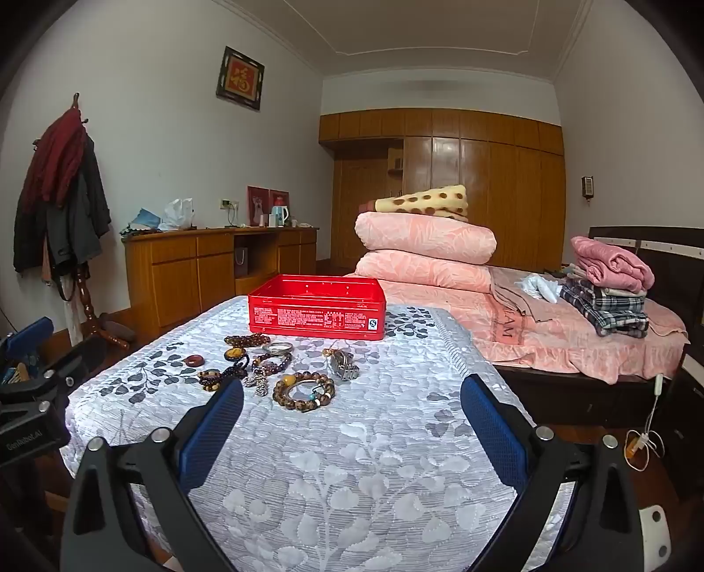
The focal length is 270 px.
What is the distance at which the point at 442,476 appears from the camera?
180 millimetres

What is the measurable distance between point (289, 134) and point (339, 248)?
2093mm

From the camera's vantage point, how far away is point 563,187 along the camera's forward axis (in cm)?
257.6

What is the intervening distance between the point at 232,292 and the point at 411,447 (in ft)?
6.864

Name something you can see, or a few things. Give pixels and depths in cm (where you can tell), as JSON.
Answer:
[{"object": "red ring", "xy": [194, 360]}, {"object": "bed", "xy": [572, 326], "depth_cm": 77.6}, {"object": "amber pendant", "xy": [234, 353], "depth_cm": 36.8}, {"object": "red open box", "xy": [317, 310], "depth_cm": 45.2}, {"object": "watch", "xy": [343, 365], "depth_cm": 37.0}, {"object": "white leaf-patterned cloth", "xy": [352, 462], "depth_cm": 19.9}]

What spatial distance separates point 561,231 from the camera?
273.5 cm

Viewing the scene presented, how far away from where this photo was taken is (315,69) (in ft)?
10.070

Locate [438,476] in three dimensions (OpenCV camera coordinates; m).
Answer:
(0.071, 0.145, 0.181)

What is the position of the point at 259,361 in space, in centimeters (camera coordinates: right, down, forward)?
(-13.1, 8.7, 36.2)

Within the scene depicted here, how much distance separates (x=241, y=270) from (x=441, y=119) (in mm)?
3231

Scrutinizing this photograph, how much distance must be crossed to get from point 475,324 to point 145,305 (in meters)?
1.902

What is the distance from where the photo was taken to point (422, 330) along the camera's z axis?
51.6 centimetres

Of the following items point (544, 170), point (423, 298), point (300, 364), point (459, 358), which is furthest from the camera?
point (544, 170)

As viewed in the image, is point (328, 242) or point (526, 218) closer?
point (526, 218)

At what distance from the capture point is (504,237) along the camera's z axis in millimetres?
3101

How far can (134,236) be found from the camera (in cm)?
127.5

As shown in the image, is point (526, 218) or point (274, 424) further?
point (526, 218)

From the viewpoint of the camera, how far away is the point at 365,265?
1.261 meters
